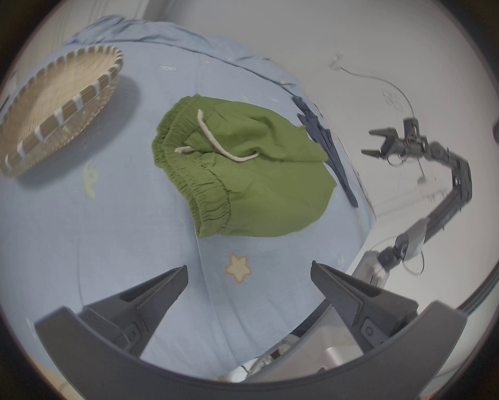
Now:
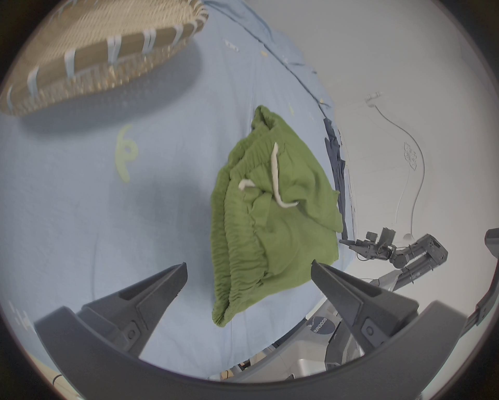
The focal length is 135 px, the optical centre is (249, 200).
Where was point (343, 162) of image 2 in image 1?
[327, 130]
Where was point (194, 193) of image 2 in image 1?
[146, 193]
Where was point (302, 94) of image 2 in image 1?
[258, 82]
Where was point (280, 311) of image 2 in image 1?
[282, 297]
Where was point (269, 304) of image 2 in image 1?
[262, 291]
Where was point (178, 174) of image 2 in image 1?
[130, 182]
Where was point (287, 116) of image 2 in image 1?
hidden
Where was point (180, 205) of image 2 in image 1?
[135, 205]
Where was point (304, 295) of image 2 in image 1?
hidden
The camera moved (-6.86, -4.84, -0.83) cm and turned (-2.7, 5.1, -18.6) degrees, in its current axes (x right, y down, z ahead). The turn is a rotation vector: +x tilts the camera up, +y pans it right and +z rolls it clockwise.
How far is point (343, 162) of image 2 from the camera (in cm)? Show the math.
Match in image 1: (327, 130)
Lens distortion: too large to triangulate
Depth ≈ 77.0 cm
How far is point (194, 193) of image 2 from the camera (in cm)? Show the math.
Match in image 1: (146, 193)
Lens distortion: too large to triangulate
Depth ≈ 13.2 cm
